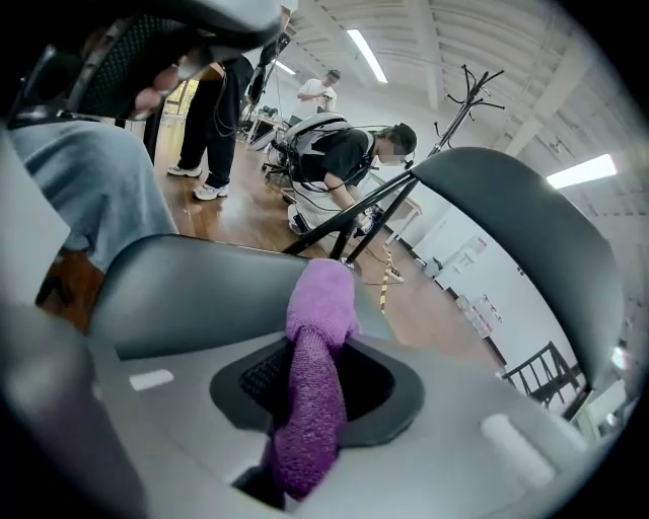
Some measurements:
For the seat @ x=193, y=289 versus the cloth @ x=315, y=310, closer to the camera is the cloth.
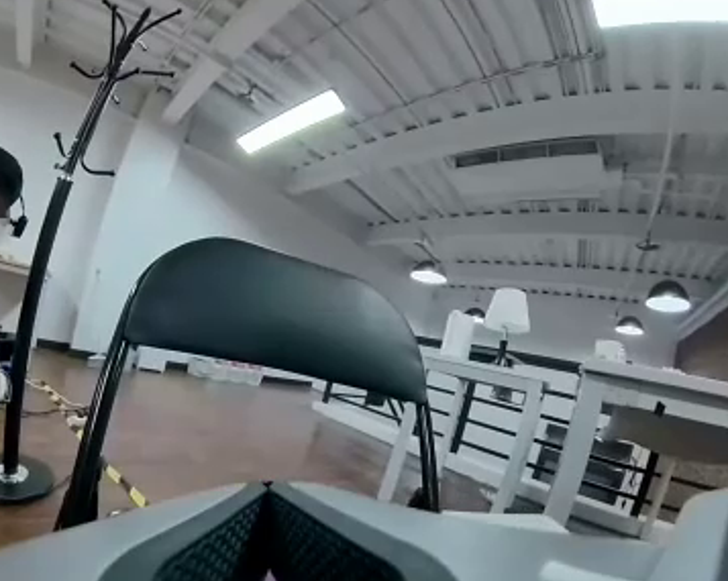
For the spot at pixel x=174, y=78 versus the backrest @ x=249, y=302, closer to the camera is the backrest @ x=249, y=302.
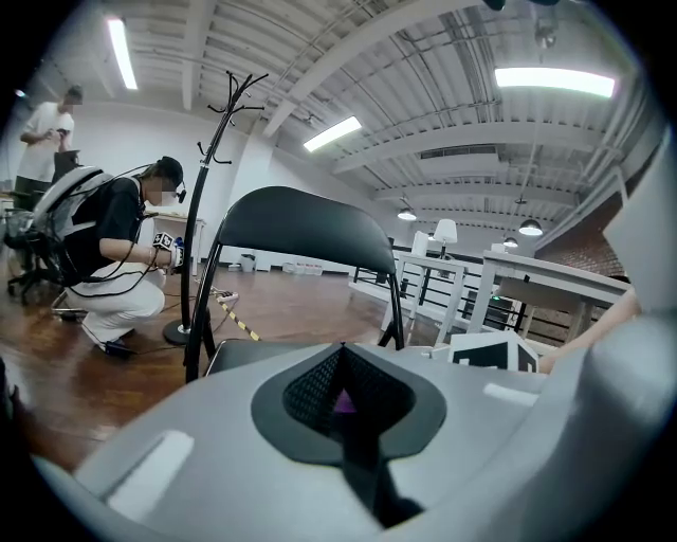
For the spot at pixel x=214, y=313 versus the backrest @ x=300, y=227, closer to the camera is the backrest @ x=300, y=227.
